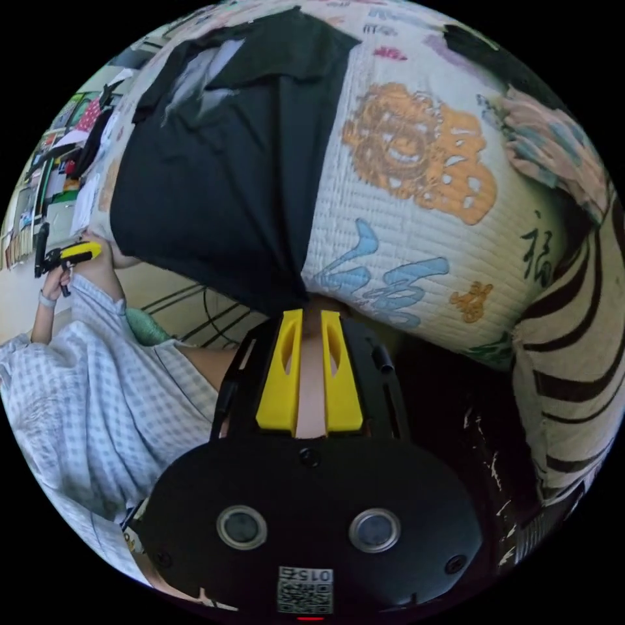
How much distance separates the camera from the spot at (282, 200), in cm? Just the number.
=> 14.5
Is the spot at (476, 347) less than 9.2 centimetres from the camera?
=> no
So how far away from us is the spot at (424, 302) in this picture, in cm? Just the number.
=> 16.6
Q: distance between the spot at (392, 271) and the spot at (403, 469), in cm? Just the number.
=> 15.3
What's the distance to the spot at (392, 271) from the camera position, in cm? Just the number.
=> 15.6
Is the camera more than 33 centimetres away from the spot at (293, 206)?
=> no
